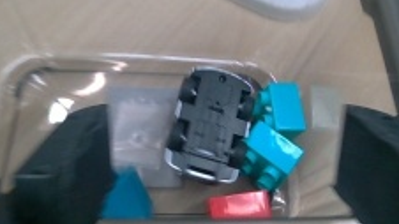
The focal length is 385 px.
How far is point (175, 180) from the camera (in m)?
0.242
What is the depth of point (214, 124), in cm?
21.5
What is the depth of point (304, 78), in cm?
28.1
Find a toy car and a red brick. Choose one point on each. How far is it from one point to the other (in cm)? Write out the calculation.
Toy car: at (212, 124), depth ≈ 21.5 cm
Red brick: at (240, 207), depth ≈ 20.3 cm
Difference across the image ≈ 4.6 cm
Depth difference = 21.5 - 20.3 = 1.2 cm
Total distance = sqrt(difference across the image^2 + depth difference^2) = sqrt(4.6^2 + 1.2^2) = 4.8 cm
